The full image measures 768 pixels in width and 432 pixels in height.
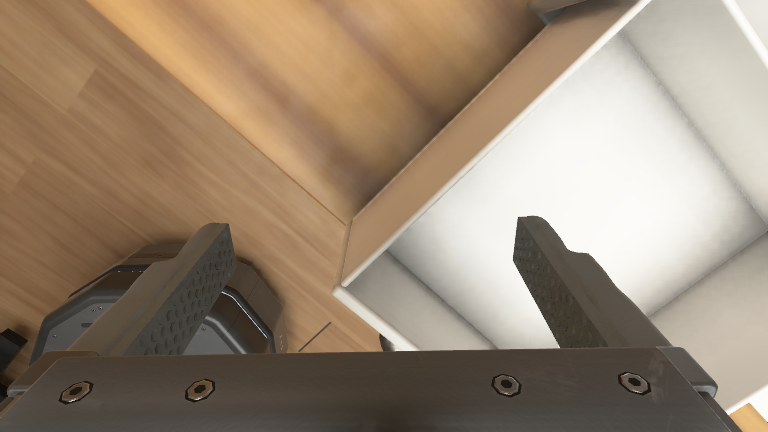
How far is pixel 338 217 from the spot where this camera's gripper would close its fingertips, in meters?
0.085

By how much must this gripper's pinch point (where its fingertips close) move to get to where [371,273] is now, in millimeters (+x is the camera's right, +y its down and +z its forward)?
(-2, 17, 33)

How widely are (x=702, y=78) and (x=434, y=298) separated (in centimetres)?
16.2

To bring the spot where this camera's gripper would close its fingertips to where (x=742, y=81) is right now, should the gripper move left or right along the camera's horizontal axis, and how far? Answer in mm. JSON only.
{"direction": "right", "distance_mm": 136}

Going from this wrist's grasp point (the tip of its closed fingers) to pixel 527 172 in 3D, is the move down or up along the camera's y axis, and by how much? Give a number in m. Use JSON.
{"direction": "up", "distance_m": 0.033}

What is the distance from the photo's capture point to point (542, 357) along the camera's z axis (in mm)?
73

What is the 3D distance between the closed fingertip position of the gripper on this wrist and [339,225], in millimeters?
897

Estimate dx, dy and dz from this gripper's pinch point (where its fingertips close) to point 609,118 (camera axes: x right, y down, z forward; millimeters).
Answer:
(119, -60, 46)

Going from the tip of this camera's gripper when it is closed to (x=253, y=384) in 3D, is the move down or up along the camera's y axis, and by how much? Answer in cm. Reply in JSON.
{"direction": "down", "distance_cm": 1.8}

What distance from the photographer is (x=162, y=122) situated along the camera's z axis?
3.155ft

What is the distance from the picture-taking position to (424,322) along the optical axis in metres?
0.202

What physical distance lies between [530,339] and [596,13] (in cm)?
18.4

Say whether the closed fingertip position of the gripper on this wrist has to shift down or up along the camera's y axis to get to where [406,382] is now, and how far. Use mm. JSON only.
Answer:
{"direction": "down", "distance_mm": 18}

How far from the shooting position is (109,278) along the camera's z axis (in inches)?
34.27

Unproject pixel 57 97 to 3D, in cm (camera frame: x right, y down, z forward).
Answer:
(-74.4, -27.0, 94.1)

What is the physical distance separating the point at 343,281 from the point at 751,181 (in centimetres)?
20.7

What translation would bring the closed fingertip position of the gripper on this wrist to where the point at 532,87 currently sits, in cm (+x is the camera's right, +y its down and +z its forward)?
(5.8, -5.7, -1.4)

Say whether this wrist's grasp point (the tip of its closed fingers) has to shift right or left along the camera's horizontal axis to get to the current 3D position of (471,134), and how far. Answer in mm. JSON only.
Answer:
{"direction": "right", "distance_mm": 40}

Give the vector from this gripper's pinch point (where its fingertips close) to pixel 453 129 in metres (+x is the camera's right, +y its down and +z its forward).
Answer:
(0.037, -0.051, 0.033)

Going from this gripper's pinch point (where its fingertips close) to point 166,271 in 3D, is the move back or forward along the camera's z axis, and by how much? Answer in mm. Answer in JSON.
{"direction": "back", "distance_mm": 37}
